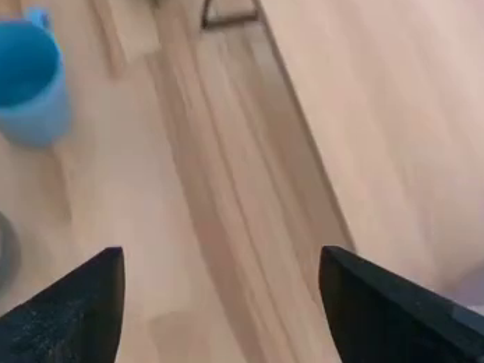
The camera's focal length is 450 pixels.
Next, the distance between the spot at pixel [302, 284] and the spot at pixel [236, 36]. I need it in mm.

around 276 millimetres

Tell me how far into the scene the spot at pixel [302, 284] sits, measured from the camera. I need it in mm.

around 442 millimetres

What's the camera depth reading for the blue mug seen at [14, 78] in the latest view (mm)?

around 402 millimetres

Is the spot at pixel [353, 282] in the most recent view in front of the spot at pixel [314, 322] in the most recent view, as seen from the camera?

yes

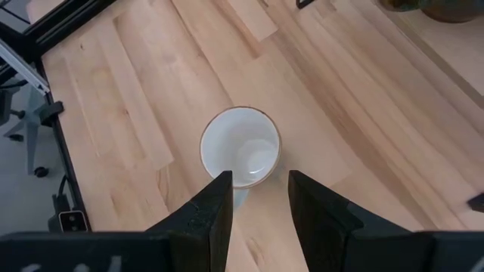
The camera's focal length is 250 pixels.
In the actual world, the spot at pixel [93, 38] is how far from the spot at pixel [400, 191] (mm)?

around 659 millimetres

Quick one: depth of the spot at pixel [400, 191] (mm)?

around 327 millimetres

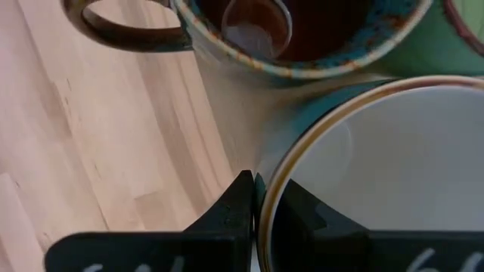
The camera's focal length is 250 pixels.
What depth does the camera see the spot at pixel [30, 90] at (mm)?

around 313 millimetres

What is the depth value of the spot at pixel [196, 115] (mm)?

around 339 millimetres

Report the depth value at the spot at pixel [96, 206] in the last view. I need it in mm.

around 335 millimetres

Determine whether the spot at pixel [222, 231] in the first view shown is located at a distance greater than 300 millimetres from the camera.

yes

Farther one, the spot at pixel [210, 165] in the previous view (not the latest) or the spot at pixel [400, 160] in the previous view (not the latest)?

the spot at pixel [400, 160] in the previous view (not the latest)

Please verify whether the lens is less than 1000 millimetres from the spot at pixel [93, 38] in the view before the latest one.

yes

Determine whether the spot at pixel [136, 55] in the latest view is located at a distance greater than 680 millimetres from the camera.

no

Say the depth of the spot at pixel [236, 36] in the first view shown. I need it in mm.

around 511 millimetres

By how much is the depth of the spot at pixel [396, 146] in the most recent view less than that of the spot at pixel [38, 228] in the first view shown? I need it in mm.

290 millimetres

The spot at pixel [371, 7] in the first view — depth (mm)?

around 369 millimetres

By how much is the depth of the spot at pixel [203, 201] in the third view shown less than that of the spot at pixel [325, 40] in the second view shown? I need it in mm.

53 millimetres

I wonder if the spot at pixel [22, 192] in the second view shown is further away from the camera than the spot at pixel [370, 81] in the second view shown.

yes

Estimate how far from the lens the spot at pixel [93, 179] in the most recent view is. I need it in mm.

around 332 millimetres

